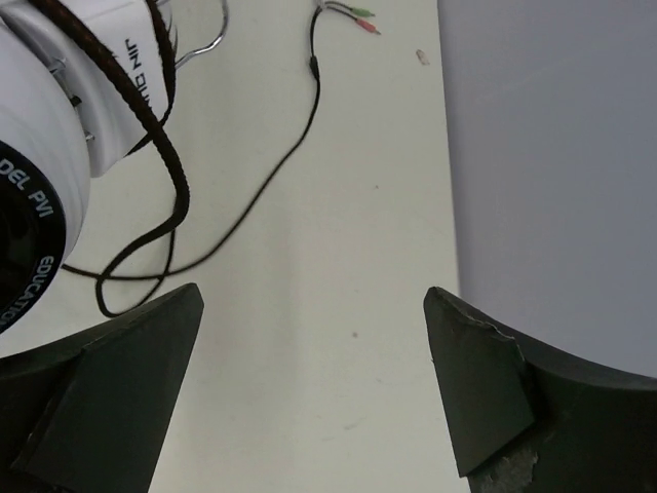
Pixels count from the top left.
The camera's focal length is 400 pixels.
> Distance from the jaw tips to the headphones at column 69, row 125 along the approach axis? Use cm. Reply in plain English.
In the gripper's forward direction, the gap from the tips to the headphones at column 69, row 125 measures 1 centimeter.
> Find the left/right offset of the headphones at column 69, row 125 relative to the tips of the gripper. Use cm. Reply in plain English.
The side offset from the fingertips to the headphones at column 69, row 125 works out to 6 centimeters left.
